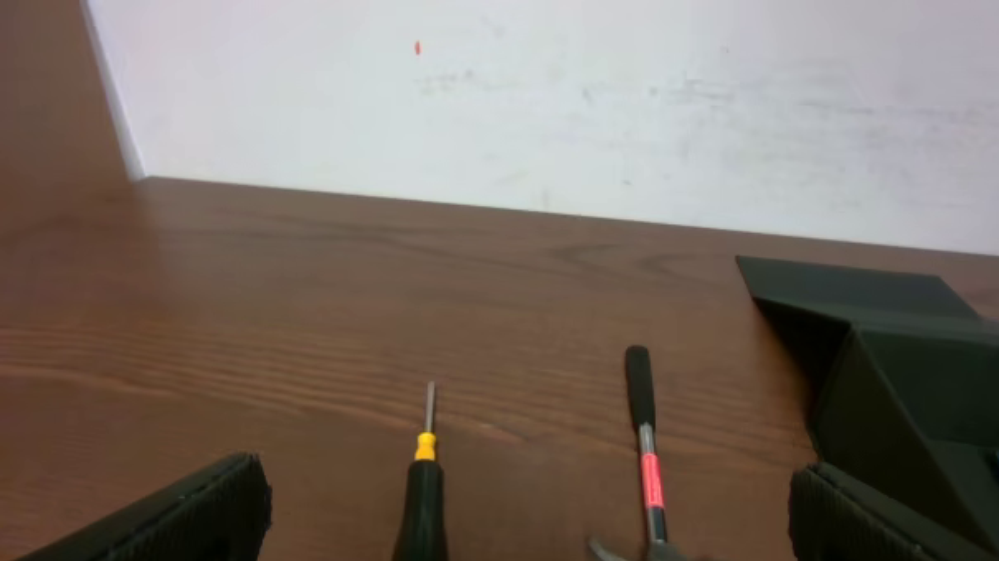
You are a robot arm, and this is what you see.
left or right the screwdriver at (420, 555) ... Left.
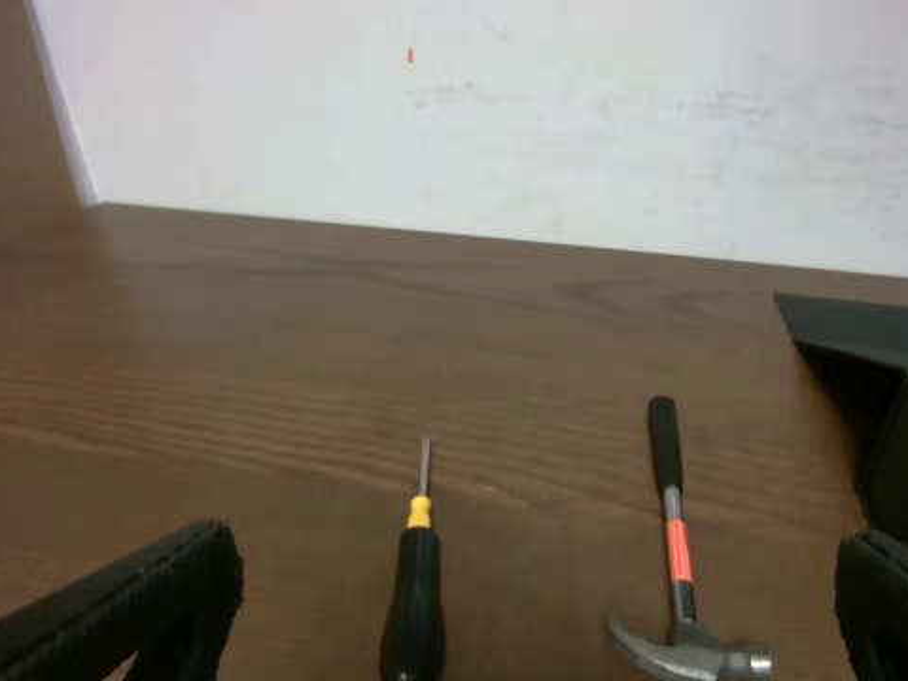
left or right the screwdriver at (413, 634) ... Left.
